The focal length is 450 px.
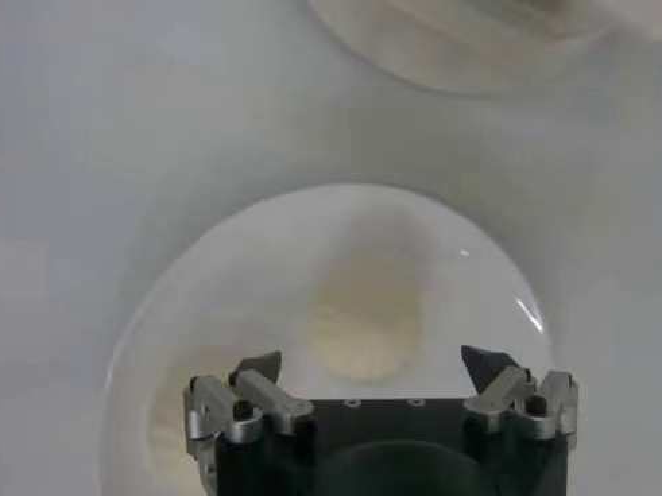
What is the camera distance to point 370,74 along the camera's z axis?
317 millimetres

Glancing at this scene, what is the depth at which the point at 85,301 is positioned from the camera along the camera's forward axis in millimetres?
275

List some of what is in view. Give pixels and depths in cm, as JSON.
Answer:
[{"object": "plate", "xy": [459, 310], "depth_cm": 31.7}, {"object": "baozi", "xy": [364, 322], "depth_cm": 30.6}]

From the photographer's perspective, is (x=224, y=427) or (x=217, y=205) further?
(x=217, y=205)

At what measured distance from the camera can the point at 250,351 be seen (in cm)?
28.8

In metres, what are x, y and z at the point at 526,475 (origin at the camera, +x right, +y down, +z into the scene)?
(0.060, 0.069, 0.131)

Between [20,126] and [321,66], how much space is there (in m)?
0.188

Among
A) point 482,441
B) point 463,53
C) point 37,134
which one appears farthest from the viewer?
point 463,53

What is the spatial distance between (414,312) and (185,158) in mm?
185

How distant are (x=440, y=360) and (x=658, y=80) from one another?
0.313m

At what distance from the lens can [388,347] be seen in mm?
310

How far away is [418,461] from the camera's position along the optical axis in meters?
0.128

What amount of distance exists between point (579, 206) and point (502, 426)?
26.9 centimetres

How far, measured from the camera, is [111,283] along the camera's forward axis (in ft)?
0.912

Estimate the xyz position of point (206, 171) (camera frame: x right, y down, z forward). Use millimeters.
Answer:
(-80, -49, 291)

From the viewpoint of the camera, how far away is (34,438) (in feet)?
0.874

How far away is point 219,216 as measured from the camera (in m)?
0.292

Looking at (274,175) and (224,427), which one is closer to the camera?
(224,427)
